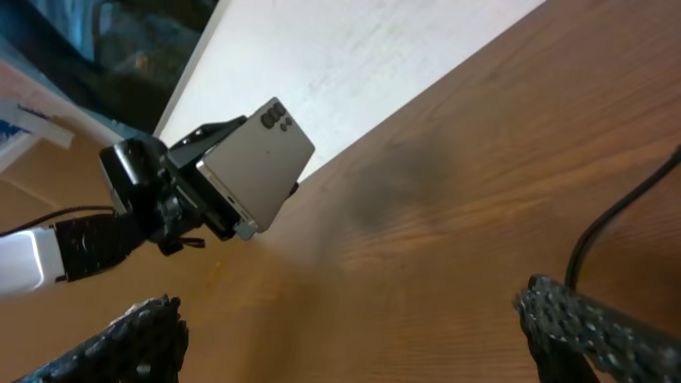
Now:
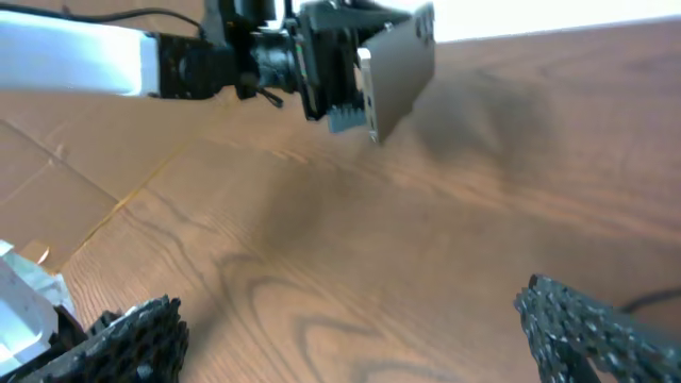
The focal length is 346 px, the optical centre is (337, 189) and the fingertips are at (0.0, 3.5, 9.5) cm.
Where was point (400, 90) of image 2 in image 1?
[269, 176]
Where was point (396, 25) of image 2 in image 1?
[237, 129]
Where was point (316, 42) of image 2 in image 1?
[187, 175]
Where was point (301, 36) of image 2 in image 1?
[174, 178]
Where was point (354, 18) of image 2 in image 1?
[206, 142]
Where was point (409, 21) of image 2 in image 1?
[249, 121]
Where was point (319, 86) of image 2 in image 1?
[212, 208]
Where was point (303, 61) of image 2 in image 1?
[187, 195]
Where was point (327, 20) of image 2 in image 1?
[184, 155]
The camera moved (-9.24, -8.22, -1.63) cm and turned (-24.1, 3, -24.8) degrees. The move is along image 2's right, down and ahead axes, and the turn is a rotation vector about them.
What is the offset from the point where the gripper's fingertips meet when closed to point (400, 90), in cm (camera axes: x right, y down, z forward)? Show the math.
Match in image 1: (269, 176)
Lens distortion: small
Without the rotation = (269, 176) rotated by (24.1, -3, 24.8) degrees = (288, -16)
Shift in x = 288 - 400 = -112 px
Pixels from centre = 288 - 337 = -49 px
Depth = (focal length · move right - pixels from centre · move ahead) / shift = (346 · (-9.24) - (-49) · (-1.63)) / (-112) = (-3197.04 - 79.87) / (-112) = -3276.91 / (-112) = 29.3 cm
Right of the camera = (x - centre x) · depth / focal length = (400 - 337) · 29.3 / 346 = 5.3 cm
Down from the camera = (y - centre y) · depth / focal length = (90 - 189) · 29.3 / 346 = -8.4 cm
From the fingertips = (right, down, depth) - fingertips = (5.3, -8.4, 29.3) - (0.0, 3.5, 9.5) = (5.3, -11.9, 19.8) cm
Between the fingers? no
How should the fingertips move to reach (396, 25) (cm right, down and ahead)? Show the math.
Match in image 1: (237, 129)
Lens distortion: small
Without the rotation = (237, 129) rotated by (24.1, -3, 24.8) degrees = (272, -96)
Shift in x = 272 - 396 = -124 px
Pixels from centre = 272 - 337 = -65 px
Depth = (focal length · move right - pixels from centre · move ahead) / shift = (346 · (-9.24) - (-65) · (-1.63)) / (-124) = (-3197.04 - 105.95) / (-124) = -3302.99 / (-124) = 26.6 cm
Right of the camera ≈ 4.6 cm
Down from the camera ≈ -12.8 cm
From the fingertips = (right, down, depth) - fingertips = (4.6, -12.8, 26.6) - (0.0, 3.5, 9.5) = (4.6, -16.3, 17.1) cm
Between the fingers? no
